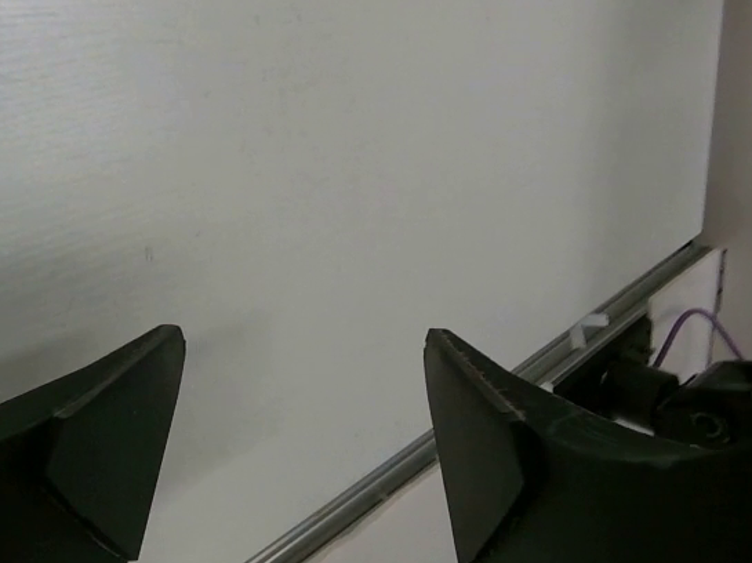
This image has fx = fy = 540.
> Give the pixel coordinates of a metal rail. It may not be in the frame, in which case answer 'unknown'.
(403, 469)
